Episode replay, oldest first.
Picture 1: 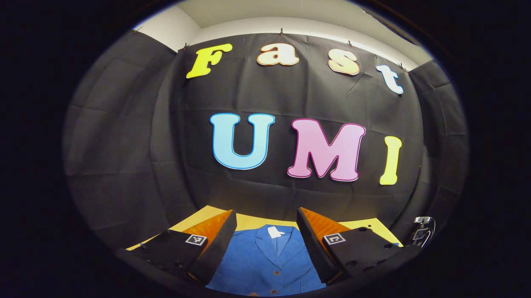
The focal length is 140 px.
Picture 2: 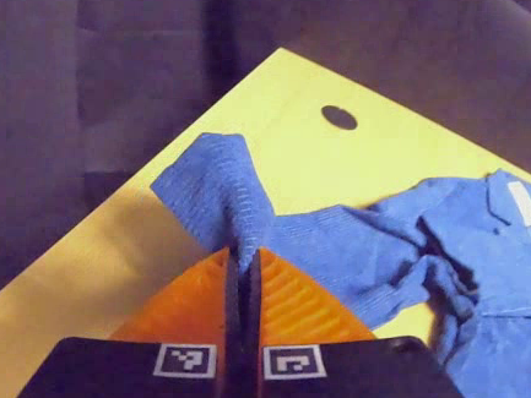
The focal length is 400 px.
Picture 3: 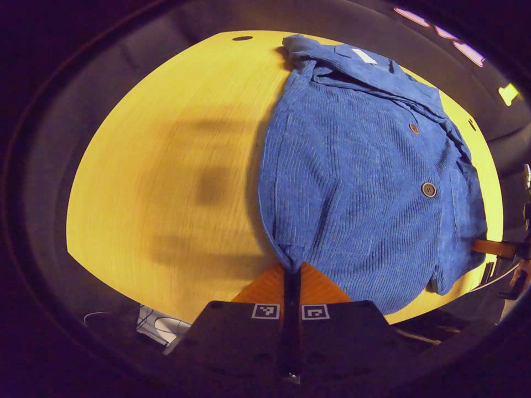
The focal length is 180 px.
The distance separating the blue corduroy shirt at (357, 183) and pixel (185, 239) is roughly 17 cm.
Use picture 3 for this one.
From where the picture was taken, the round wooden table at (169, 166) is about 16 cm away.
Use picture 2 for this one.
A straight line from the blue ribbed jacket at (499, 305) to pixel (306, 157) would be 28 cm long.
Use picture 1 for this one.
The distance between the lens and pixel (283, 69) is 60 cm.
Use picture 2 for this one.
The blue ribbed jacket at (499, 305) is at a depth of 32 cm.
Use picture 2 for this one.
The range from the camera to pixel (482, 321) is 31 cm.
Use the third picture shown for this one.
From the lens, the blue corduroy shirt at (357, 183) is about 14 cm away.
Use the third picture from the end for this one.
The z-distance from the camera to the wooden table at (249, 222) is 65 cm.
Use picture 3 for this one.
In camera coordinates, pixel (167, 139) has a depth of 17 cm.
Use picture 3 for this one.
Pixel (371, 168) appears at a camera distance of 15 cm.
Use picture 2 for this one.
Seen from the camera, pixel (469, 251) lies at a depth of 35 cm.
